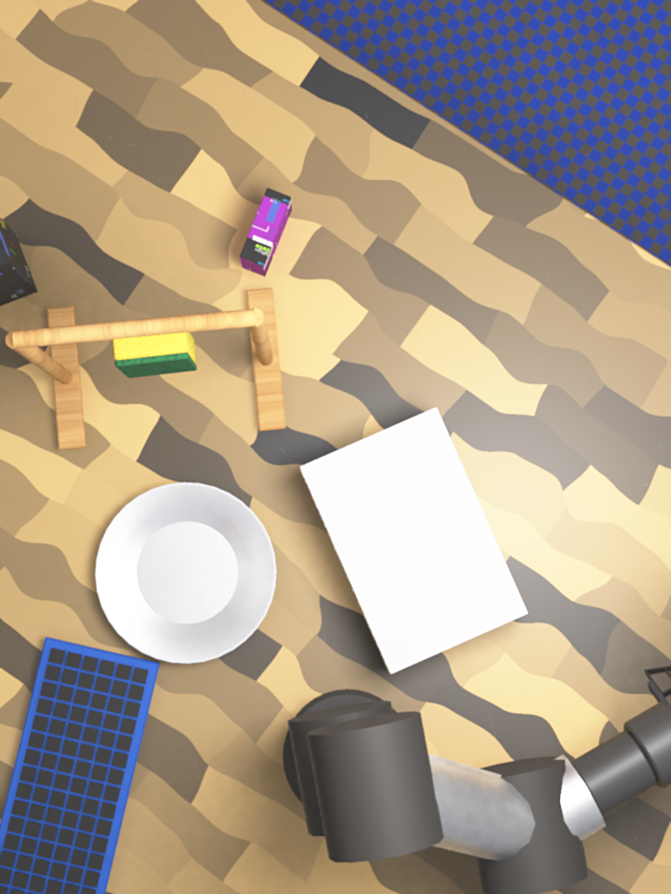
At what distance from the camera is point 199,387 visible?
197.3 centimetres

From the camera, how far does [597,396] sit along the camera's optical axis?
1.977 meters

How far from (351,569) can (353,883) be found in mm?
358

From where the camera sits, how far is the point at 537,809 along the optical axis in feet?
5.666

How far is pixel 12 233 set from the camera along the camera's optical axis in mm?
1948

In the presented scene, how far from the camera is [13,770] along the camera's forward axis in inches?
76.00

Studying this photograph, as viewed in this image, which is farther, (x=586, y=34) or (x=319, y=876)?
(x=586, y=34)

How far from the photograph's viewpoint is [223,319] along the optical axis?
1626mm

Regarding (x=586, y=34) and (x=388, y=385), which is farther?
(x=586, y=34)

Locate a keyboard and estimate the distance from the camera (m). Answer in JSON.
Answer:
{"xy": [73, 769], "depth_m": 1.930}

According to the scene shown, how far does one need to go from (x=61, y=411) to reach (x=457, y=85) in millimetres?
1047

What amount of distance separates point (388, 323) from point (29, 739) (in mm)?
613

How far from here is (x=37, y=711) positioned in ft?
6.334

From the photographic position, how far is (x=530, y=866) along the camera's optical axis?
5.654 ft

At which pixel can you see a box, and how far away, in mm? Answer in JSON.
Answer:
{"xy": [413, 540], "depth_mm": 1878}

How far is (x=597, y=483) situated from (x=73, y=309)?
2.043 feet

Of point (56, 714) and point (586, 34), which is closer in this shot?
point (56, 714)

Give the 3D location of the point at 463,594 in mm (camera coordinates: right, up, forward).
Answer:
(137, -158, 1874)

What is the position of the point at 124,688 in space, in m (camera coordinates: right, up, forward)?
(-0.234, -0.267, 1.933)
